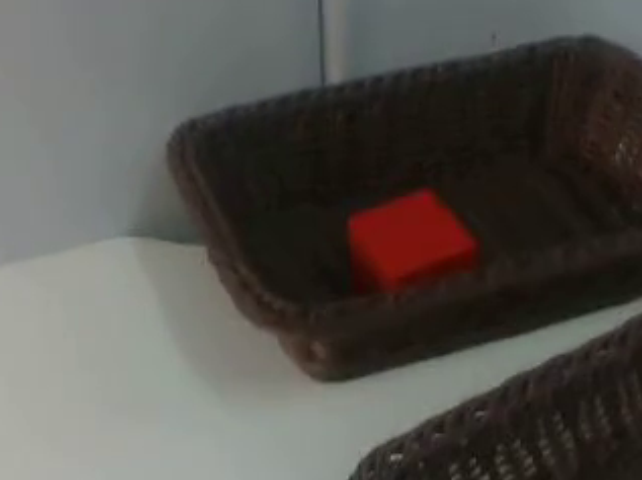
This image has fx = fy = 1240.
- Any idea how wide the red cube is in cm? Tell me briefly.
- Around 6.0cm across.
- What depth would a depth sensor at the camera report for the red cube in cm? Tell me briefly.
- 62.4cm from the camera.
